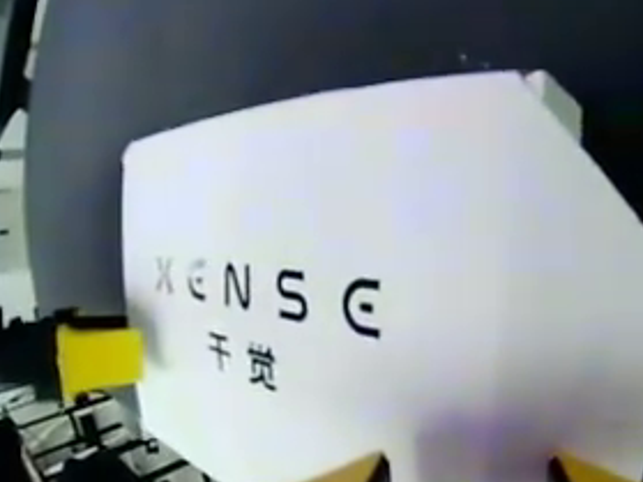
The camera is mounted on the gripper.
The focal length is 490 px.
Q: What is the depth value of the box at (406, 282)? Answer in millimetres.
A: 111
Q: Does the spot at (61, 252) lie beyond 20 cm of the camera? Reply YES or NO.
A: YES
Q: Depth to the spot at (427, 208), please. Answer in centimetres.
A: 10.7
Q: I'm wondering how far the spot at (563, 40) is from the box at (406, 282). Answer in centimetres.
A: 8.6
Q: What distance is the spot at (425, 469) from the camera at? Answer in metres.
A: 0.108
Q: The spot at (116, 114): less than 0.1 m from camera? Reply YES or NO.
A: NO
